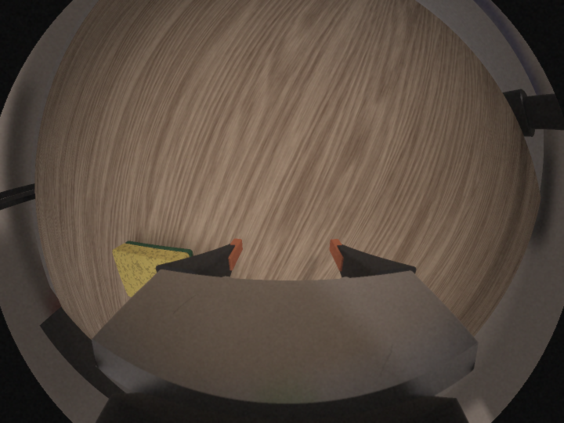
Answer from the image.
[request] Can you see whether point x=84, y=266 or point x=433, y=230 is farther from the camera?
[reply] Point x=84, y=266
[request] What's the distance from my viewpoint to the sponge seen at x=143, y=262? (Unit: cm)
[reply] ~11.9 cm
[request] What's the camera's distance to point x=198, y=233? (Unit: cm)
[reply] ~14.0 cm
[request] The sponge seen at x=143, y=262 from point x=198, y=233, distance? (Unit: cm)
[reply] ~5.6 cm
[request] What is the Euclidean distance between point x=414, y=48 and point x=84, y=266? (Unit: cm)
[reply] ~50.5 cm
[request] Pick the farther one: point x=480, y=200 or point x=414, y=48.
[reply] Point x=480, y=200
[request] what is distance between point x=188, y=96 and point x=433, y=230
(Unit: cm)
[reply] ~24.7 cm
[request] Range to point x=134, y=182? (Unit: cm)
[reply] ~13.1 cm
